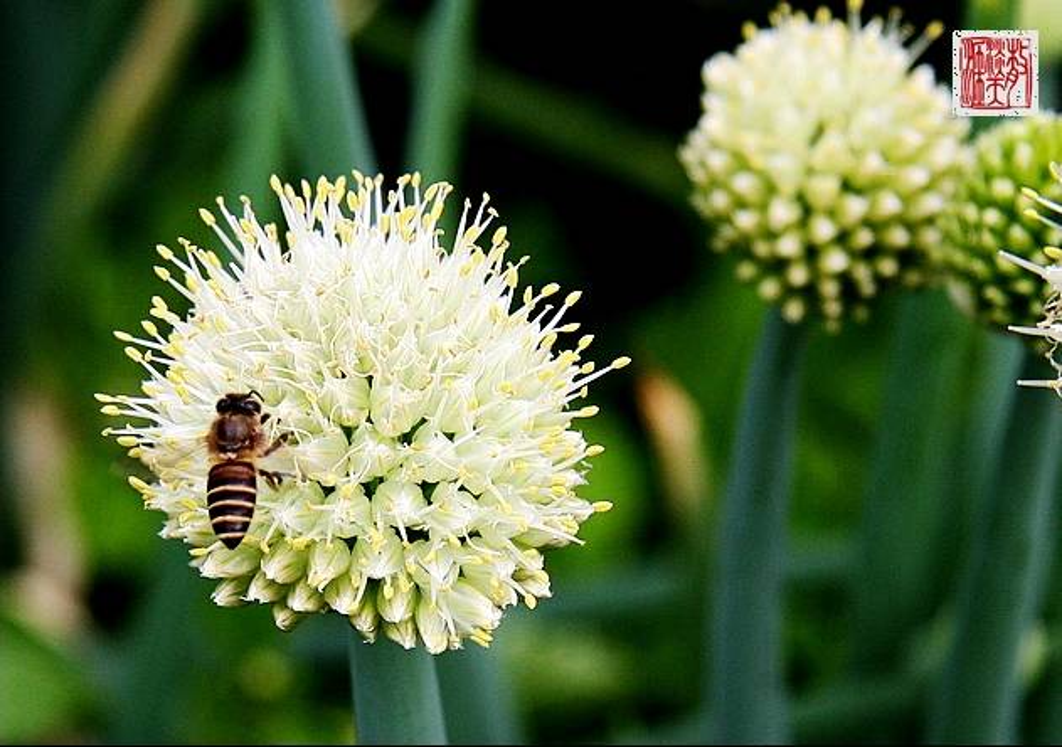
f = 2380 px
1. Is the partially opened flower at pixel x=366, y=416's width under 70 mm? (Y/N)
Y
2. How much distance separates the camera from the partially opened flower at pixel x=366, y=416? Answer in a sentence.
Measured from the camera, the partially opened flower at pixel x=366, y=416 is 195 mm away.
